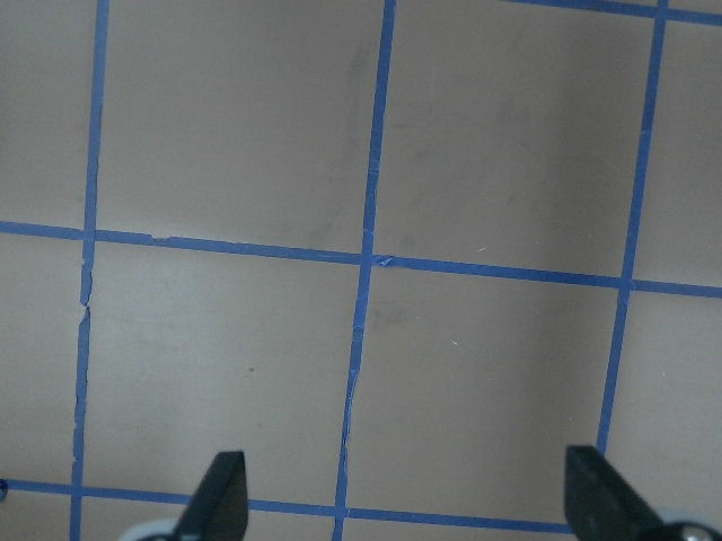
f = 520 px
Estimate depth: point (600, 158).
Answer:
roughly 0.462m
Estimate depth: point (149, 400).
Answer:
roughly 0.473m
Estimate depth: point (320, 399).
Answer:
roughly 0.477m
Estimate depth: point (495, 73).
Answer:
roughly 0.453m
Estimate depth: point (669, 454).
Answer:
roughly 0.490m
